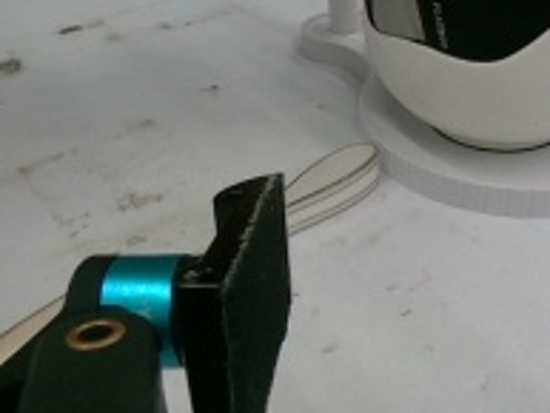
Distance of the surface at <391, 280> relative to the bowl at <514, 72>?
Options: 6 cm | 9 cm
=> 9 cm
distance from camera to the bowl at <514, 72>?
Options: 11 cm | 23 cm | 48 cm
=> 23 cm
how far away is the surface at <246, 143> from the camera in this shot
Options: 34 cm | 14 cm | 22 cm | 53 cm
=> 34 cm
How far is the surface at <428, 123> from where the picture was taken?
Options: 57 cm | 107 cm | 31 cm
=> 31 cm
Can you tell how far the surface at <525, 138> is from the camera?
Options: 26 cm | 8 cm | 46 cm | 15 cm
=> 26 cm
